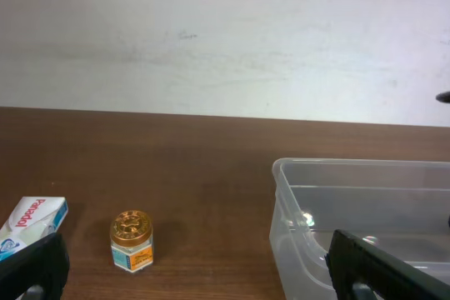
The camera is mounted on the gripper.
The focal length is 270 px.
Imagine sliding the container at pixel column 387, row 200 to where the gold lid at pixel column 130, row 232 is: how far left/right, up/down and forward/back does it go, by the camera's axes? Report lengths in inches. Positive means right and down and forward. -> -11.1, 0.8, -2.1
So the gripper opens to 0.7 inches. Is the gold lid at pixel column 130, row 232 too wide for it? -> Yes.
